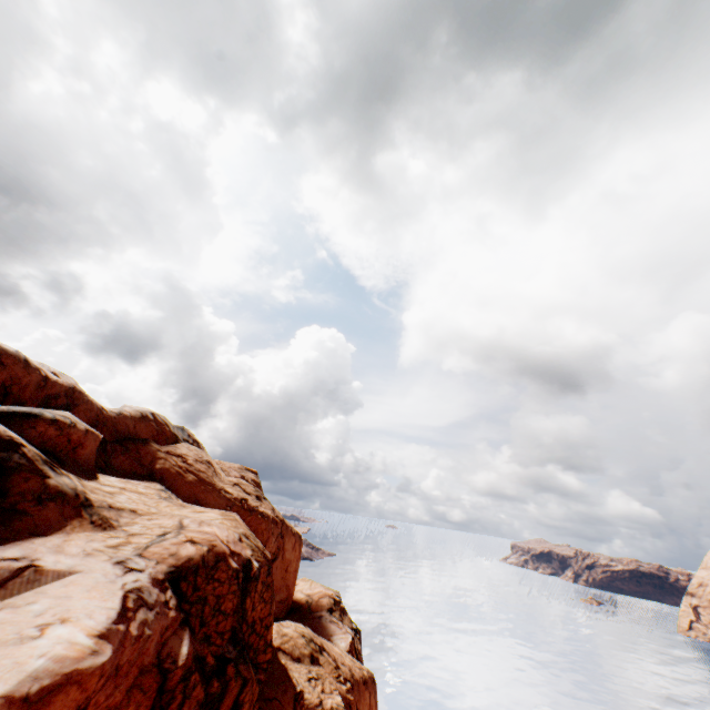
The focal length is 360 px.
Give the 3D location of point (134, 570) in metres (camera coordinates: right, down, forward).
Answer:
(-8.74, 8.57, 14.09)

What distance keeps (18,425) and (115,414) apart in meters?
9.62

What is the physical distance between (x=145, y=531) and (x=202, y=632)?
5.55m

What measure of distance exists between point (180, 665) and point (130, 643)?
2.46m

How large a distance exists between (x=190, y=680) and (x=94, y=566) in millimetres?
5507

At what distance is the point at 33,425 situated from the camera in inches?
724

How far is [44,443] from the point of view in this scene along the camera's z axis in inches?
748

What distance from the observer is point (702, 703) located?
209 ft

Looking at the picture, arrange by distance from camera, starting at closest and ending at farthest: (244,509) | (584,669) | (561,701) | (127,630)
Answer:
(127,630)
(244,509)
(561,701)
(584,669)

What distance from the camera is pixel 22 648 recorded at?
9648mm

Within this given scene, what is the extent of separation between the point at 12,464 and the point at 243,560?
11.1m

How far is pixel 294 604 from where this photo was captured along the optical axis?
3947cm

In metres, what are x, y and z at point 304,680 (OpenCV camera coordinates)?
(-2.89, 18.62, 20.30)

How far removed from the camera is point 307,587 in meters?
42.6

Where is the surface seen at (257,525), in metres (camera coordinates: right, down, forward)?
(-8.49, 14.89, 31.03)

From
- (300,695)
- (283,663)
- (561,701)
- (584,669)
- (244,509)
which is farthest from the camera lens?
(584,669)

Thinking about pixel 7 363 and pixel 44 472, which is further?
pixel 7 363

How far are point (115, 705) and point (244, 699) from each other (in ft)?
20.5

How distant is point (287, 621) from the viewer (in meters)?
25.2

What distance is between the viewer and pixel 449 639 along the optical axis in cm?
7825

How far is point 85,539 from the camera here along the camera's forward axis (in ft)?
49.8

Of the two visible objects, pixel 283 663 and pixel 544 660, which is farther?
pixel 544 660

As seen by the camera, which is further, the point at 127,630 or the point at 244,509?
the point at 244,509
